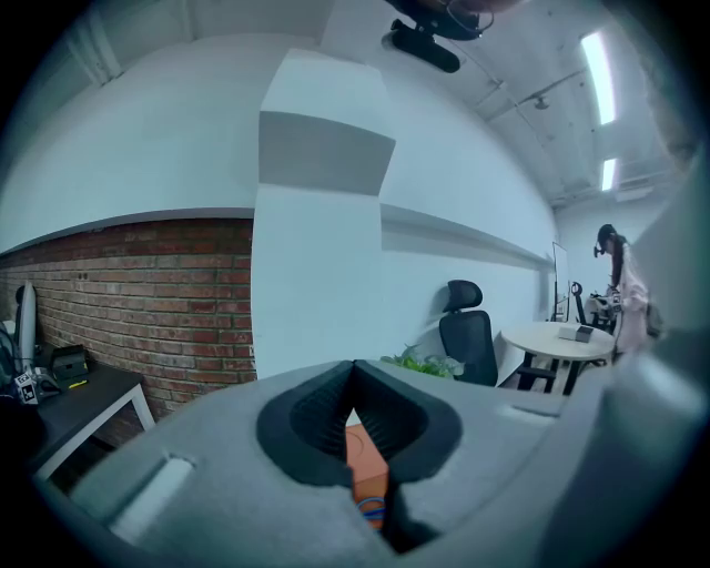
| the surface at [216, 382] distance to camera | 53.2cm. |
| shallower of the surface at [417, 165] and the surface at [216, 286] | The surface at [216, 286]. |
| the surface at [468, 192] or the surface at [235, 344] farther away | The surface at [468, 192]. |
| the surface at [396, 295] depth | 81.2cm. |
| 3D distance between the surface at [216, 382] and the surface at [235, 344] | 21.1cm. |
| the surface at [216, 286] to the surface at [417, 165] dist | 104.9cm. |
